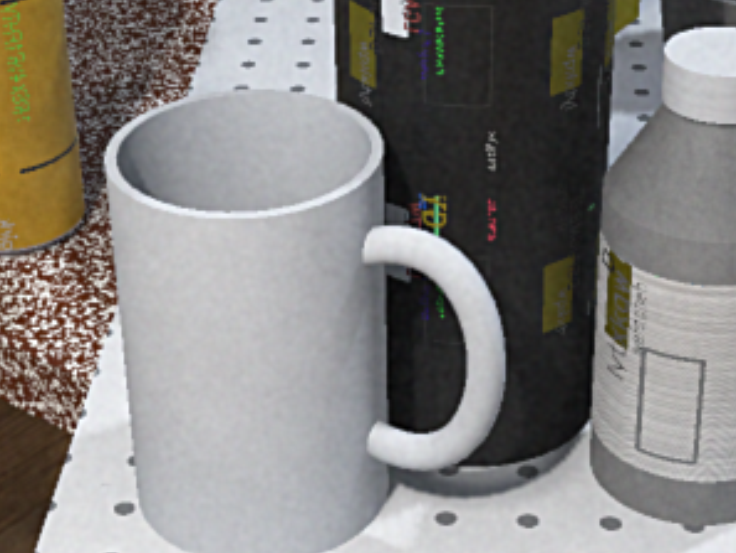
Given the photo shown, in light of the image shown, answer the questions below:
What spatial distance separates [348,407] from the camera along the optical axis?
514 mm

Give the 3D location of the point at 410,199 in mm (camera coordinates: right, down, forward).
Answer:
(11, -21, 523)

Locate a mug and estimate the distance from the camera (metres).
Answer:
[273, 323], 0.489 metres

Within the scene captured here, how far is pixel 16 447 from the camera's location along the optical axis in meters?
1.78

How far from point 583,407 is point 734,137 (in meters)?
0.11

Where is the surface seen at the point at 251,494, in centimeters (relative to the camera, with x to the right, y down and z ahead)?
(-3.1, 5.8, 51.5)

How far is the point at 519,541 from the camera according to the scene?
0.54 m

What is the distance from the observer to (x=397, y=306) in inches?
21.39

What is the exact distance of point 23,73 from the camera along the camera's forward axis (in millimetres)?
638

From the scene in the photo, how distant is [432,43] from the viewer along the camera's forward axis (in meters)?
0.50

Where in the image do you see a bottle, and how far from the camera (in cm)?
[705, 291], 50.1 cm

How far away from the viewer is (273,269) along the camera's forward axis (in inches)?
18.92

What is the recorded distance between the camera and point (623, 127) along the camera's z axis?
2.446ft
